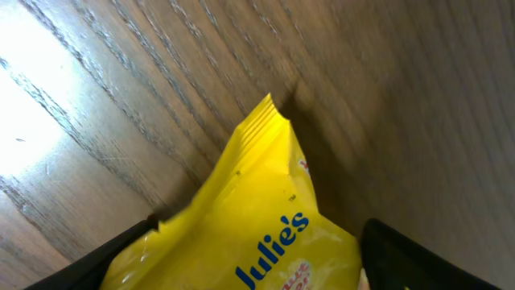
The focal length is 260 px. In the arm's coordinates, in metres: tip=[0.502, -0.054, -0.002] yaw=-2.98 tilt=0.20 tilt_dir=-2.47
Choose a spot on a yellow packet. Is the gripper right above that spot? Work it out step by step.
Yellow packet: at (251, 238)
Spot straight below the gripper: (254, 239)
Offset right in the image ≈ -0.004 m
Offset up in the image ≈ 0.013 m
Image right, in the arm's axes = (cos(yaw), sin(yaw)) = (cos(-2.98), sin(-2.98)) = (-0.987, -0.161)
Image up, in the arm's axes = (-sin(yaw), cos(yaw)) = (0.161, -0.987)
Move = offset right · image right + offset up · image up = -0.004 · (-0.987, -0.161) + 0.013 · (0.161, -0.987) = (0.006, -0.012) m
Goal = tip + move = (0.502, -0.054) + (0.006, -0.012) = (0.508, -0.066) m
Distance to move = √(0.006² + (-0.012)²) = 0.013 m
Lined up (within 0.02 m)? 0.013 < 0.02, so yes
